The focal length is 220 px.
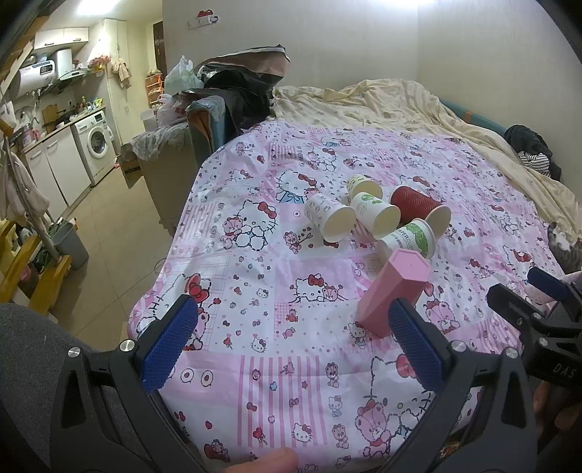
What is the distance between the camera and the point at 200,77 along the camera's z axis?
1046 mm

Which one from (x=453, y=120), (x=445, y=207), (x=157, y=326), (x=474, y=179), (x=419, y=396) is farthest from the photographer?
(x=453, y=120)

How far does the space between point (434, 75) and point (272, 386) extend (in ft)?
6.902

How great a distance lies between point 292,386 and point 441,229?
383 mm

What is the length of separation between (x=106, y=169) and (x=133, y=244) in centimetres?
174.3

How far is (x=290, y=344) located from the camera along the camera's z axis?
0.227 metres

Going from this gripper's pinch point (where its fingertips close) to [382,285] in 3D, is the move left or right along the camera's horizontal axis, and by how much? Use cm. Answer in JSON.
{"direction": "right", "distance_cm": 9.5}

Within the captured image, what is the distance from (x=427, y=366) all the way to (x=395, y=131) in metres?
1.135

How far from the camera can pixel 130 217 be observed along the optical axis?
130.7cm

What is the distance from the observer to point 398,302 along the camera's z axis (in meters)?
0.099

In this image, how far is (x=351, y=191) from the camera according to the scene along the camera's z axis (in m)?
0.432

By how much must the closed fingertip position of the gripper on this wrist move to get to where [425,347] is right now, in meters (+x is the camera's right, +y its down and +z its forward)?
(0.052, 0.009, -0.063)

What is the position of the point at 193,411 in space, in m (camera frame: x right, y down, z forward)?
(-0.096, 0.173, 0.150)

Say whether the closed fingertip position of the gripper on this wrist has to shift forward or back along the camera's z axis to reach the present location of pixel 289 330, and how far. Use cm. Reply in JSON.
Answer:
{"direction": "forward", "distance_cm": 11.5}

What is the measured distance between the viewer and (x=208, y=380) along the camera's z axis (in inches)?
6.92

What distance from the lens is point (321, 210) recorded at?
361 mm

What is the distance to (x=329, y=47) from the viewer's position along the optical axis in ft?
4.195

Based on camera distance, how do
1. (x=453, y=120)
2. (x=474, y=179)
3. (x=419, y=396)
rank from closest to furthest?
(x=419, y=396) → (x=474, y=179) → (x=453, y=120)

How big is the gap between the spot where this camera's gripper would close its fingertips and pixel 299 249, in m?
0.244

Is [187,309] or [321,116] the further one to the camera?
[321,116]

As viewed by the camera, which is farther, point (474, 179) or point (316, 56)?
point (316, 56)

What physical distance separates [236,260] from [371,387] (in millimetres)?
251

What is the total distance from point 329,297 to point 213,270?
0.172 m

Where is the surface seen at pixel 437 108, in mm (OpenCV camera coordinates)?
(997, -862, 1128)

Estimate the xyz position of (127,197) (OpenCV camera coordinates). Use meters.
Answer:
(-1.400, -0.308, 1.511)

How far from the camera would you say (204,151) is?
0.580 meters

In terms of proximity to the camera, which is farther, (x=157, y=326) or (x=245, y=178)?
(x=245, y=178)
